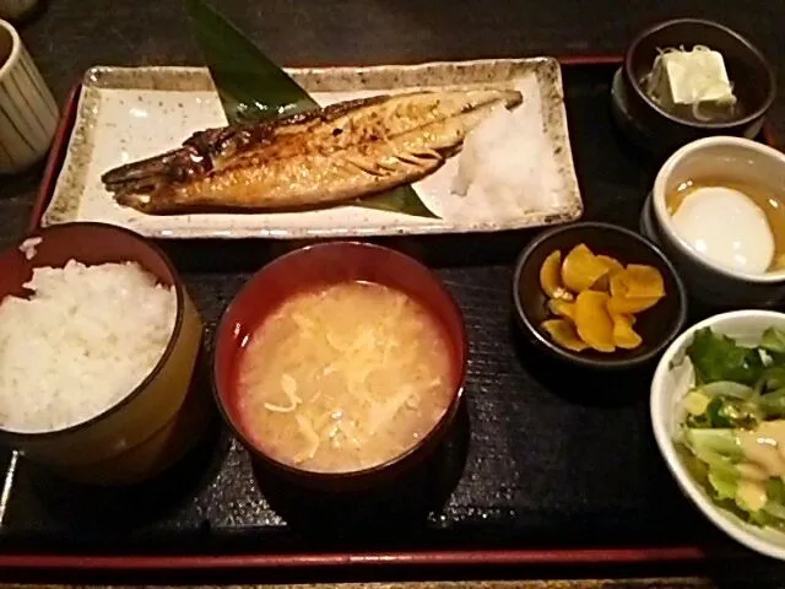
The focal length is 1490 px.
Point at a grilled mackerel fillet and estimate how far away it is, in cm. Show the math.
Position in the image: (308, 156)
Edges: (109, 189), (521, 97)
Span in the image = √((521 - 109)² + (189 - 97)²) = 422 px
True span ≈ 21.8 cm
Depth = focal length × true span / span in the image = 1490 × 21.8 / 422 = 77.0 cm
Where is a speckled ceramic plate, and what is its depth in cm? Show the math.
Position in the image: (196, 106)
Edges: (68, 150), (568, 153)
Span in the image = √((568 - 68)² + (153 - 150)²) = 500 px
True span ≈ 26.5 cm
Depth = focal length × true span / span in the image = 1490 × 26.5 / 500 = 79.0 cm
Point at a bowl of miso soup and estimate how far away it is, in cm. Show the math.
Position in the image: (341, 365)
Edges: (226, 419), (459, 311)
Span in the image = √((459 - 226)² + (419 - 311)²) = 257 px
True span ≈ 11.5 cm
Depth = focal length × true span / span in the image = 1490 × 11.5 / 257 = 66.7 cm
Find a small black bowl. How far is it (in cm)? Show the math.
Position in the image: (623, 252)
Edges: (515, 266), (686, 319)
Span in the image = √((686 - 515)² + (319 - 266)²) = 179 px
True span ≈ 8.4 cm
Depth = focal length × true span / span in the image = 1490 × 8.4 / 179 = 69.9 cm
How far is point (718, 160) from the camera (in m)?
0.743
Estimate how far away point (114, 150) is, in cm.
79.1
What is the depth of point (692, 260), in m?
0.702
